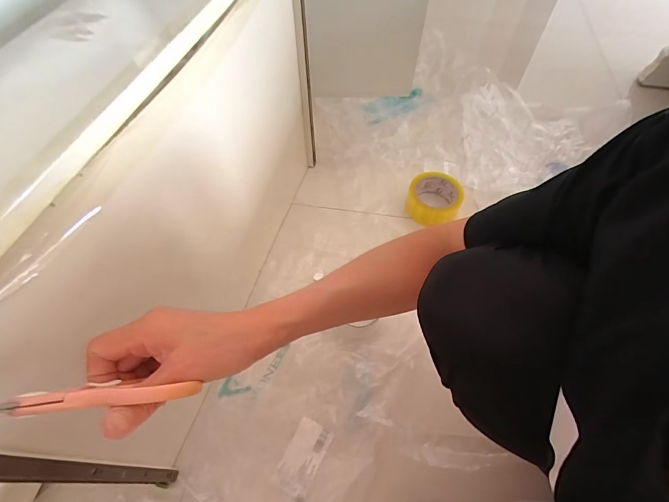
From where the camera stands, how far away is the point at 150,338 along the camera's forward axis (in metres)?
0.246

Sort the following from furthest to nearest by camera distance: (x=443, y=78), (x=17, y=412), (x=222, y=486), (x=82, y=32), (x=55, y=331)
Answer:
(x=443, y=78)
(x=222, y=486)
(x=82, y=32)
(x=55, y=331)
(x=17, y=412)

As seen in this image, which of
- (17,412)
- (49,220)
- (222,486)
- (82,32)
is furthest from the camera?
(222,486)

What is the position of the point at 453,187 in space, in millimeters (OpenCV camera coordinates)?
(224, -118, 686)

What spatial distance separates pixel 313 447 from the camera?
49.9 centimetres

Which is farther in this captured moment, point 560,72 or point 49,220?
point 560,72

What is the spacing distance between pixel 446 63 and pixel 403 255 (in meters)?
0.735

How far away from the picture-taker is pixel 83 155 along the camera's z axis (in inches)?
9.10

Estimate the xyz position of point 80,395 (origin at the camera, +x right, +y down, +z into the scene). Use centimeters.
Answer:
(-15.0, 8.5, 21.6)

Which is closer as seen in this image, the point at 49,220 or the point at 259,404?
the point at 49,220

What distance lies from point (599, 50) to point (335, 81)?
812 mm

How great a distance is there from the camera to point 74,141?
0.228 m

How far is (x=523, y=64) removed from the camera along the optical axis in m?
1.319

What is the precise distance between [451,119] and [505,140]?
0.125 m

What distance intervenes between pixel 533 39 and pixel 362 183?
102.5 cm

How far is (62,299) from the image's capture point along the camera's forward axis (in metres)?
0.263

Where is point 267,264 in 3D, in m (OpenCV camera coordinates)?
(-0.118, 0.023, 0.639)

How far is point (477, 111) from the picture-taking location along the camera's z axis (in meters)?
0.809

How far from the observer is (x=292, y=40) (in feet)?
1.714

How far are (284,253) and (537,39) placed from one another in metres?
1.254

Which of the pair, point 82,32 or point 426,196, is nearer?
point 82,32

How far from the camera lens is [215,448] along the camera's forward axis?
498 millimetres
